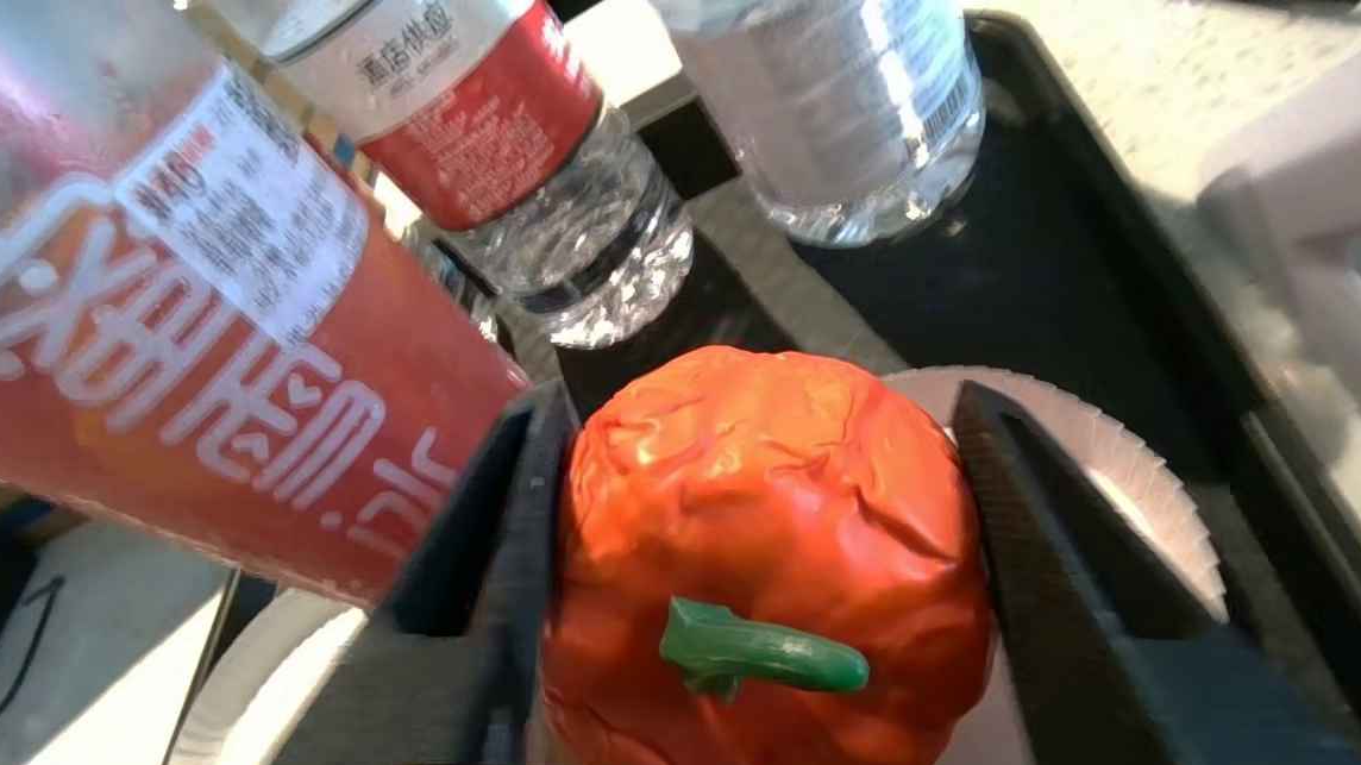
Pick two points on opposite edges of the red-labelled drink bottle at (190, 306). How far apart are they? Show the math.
Real size: about 7.0 cm
Edges: (117, 517), (265, 93)
Apparent size = sqrt((265 - 117)^2 + (517 - 93)^2) = 449 px
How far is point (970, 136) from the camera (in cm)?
21.0
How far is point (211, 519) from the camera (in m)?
0.12
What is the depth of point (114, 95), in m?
0.10
